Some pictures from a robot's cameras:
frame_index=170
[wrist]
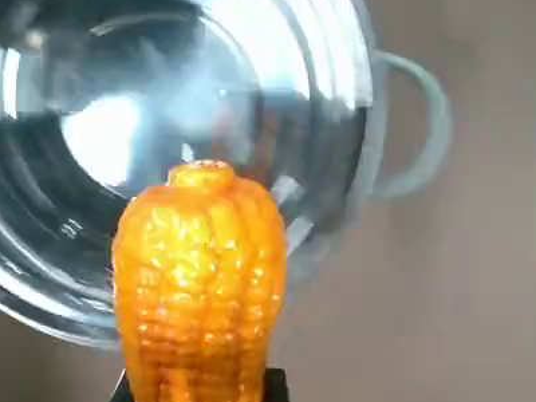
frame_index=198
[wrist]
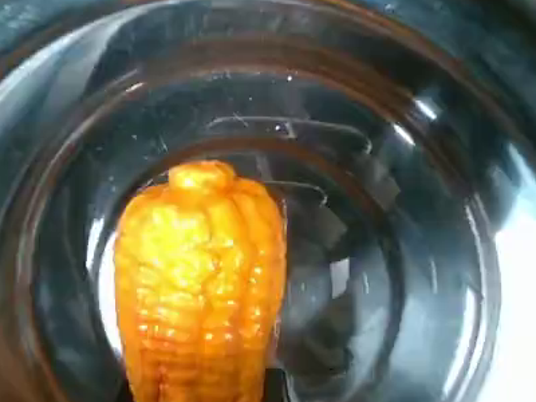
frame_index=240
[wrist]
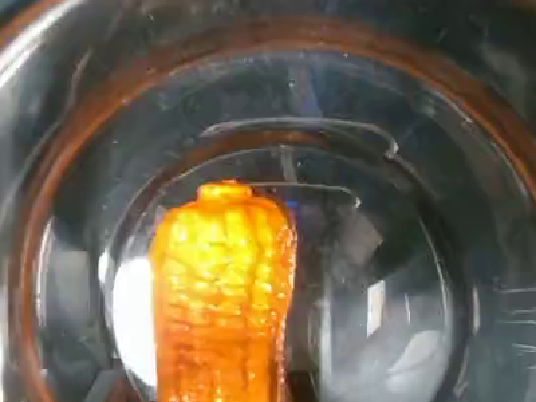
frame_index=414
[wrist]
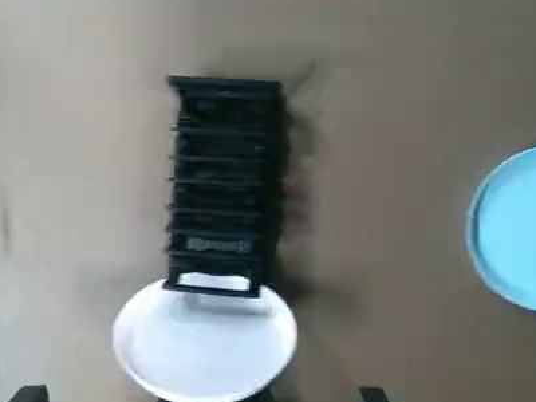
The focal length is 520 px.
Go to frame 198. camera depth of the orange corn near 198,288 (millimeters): 120
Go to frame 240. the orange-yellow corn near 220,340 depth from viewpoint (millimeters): 145
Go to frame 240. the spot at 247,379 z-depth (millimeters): 146
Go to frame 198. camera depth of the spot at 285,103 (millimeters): 210
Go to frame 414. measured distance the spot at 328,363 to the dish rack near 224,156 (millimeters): 277
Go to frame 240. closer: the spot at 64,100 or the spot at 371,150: spot at 64,100
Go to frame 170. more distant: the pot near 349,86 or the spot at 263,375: pot near 349,86
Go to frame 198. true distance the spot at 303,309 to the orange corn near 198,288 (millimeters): 112
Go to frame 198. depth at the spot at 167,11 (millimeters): 171
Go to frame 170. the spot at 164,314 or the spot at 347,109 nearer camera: spot at 164,314
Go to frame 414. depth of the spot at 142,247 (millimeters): 618
